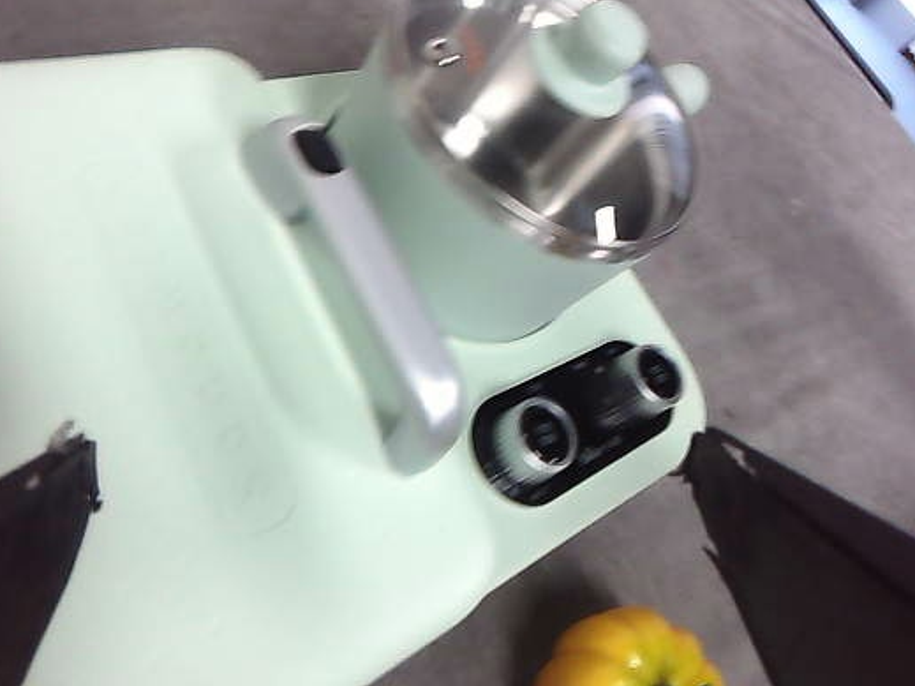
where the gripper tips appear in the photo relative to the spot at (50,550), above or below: Above.
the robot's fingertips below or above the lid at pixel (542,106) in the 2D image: Below.
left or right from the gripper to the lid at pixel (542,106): Right.
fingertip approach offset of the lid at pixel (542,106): 22 cm.
